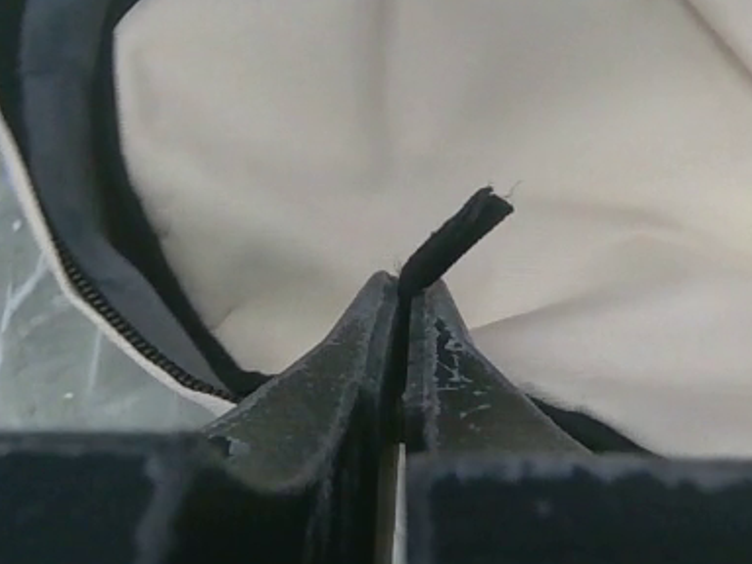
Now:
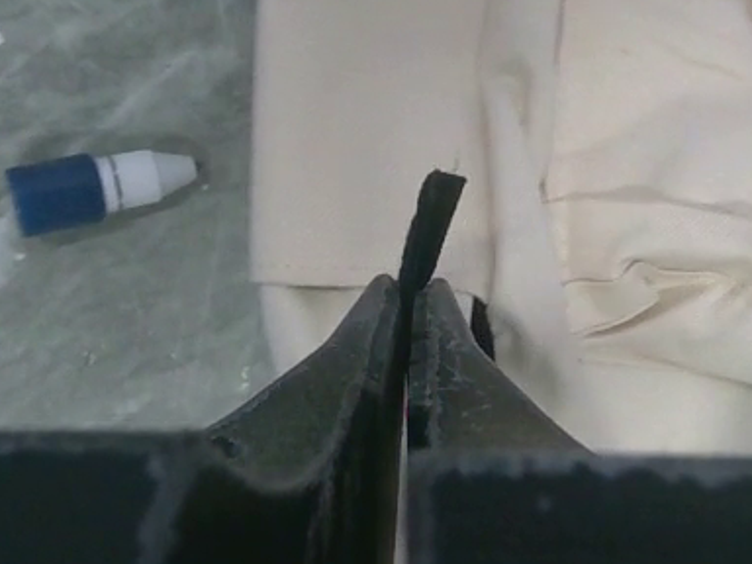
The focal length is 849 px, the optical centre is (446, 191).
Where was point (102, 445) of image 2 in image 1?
on the gripper
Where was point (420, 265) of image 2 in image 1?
on the gripper
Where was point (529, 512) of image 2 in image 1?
on the gripper
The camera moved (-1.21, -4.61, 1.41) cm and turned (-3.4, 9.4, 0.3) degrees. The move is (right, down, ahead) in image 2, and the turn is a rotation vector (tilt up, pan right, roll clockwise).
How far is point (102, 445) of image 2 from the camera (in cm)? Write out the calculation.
Match in image 1: it moves with the camera, so can't triangulate
Depth ≈ 3.4 cm
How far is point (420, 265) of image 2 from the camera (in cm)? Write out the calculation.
Match in image 1: it moves with the camera, so can't triangulate
Depth ≈ 14.2 cm
